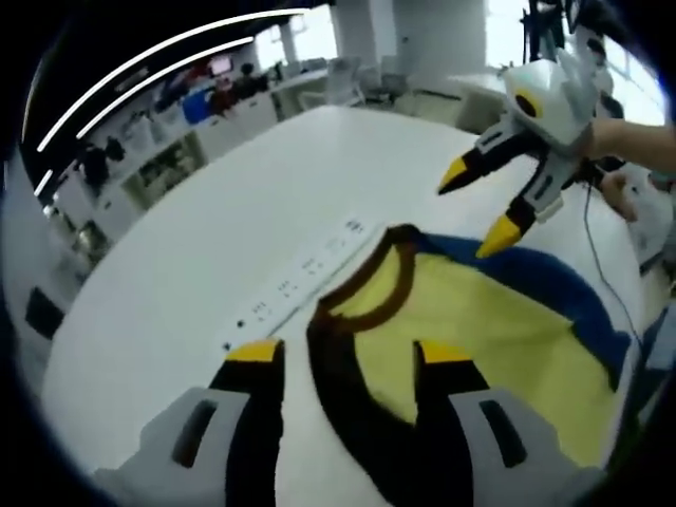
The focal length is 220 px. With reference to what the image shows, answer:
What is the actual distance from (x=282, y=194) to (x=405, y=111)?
10.940 feet

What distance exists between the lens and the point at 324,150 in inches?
19.40

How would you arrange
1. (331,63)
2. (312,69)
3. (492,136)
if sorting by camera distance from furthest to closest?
(312,69) > (331,63) > (492,136)

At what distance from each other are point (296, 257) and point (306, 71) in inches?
163.69

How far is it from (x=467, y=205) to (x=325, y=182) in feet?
0.821

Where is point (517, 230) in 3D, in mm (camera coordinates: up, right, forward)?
(14, 140, 145)

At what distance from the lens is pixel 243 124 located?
1.634 metres

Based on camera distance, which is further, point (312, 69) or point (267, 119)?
point (312, 69)

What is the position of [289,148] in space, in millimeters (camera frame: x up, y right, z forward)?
(260, -147, 534)

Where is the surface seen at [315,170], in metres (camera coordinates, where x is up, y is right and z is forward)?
(0.156, -0.062, 0.433)

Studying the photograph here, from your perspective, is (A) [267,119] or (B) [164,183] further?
(B) [164,183]

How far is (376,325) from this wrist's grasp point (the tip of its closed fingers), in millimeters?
102

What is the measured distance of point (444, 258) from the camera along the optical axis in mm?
252

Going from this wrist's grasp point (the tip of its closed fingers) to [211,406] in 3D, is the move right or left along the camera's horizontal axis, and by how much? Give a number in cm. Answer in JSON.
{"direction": "left", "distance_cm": 4.3}

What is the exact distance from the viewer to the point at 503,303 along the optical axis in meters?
0.196

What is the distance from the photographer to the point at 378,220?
31.8 cm

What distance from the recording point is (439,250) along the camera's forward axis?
0.255m

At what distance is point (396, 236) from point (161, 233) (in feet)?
1.653

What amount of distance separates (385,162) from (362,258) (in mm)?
242

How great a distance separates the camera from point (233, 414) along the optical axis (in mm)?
49

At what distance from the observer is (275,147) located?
0.558 m

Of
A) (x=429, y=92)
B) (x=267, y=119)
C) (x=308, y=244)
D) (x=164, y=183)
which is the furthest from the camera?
(x=429, y=92)

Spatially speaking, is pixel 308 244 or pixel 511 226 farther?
pixel 308 244

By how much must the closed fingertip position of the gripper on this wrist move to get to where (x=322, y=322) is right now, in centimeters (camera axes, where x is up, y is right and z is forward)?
(-2.4, -2.1, 8.8)

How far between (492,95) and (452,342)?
1.939 meters

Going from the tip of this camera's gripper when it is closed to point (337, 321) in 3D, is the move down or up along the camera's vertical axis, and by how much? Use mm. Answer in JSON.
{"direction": "down", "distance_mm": 24}

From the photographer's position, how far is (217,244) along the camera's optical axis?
0.331 m
